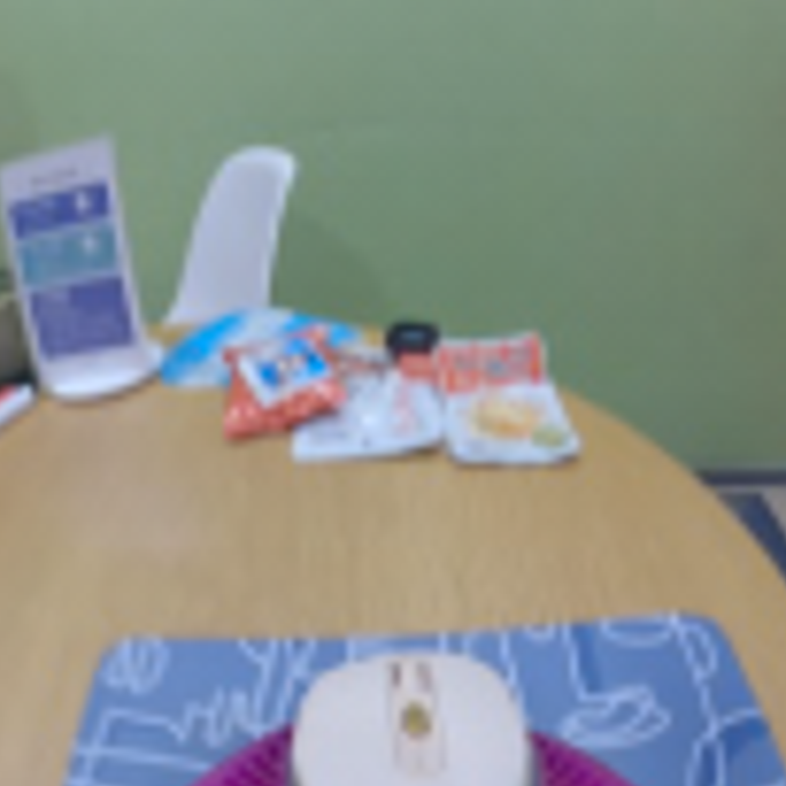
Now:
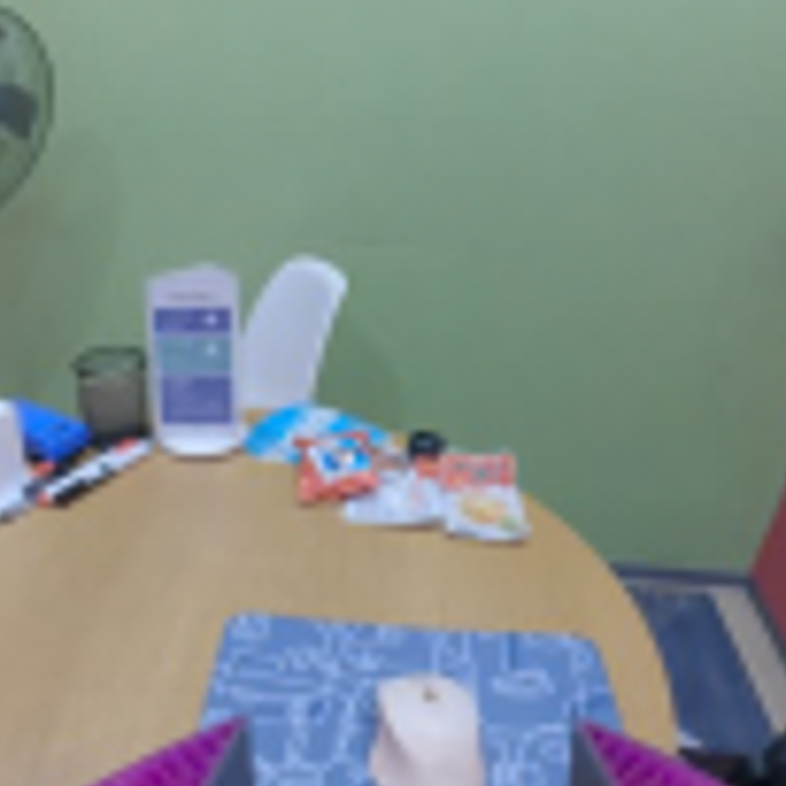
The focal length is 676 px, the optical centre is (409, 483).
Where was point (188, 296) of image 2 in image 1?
[49, 179]
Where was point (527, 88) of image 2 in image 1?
out of view
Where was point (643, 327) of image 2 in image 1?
[662, 194]
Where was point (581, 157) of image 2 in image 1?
[566, 5]
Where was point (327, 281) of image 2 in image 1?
[275, 168]
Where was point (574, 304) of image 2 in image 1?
[578, 173]
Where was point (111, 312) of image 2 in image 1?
hidden
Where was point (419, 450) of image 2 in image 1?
[405, 346]
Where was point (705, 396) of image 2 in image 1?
[739, 270]
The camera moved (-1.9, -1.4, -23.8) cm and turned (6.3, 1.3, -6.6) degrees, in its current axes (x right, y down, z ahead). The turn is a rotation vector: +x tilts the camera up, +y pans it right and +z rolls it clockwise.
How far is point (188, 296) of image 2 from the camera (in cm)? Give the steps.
Match in image 1: (49, 179)
Lens distortion: too large to triangulate
Estimated depth ≈ 66.7 cm
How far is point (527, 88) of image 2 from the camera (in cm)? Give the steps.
Match in image 1: out of view, so can't triangulate
Estimated depth ≈ 121.2 cm
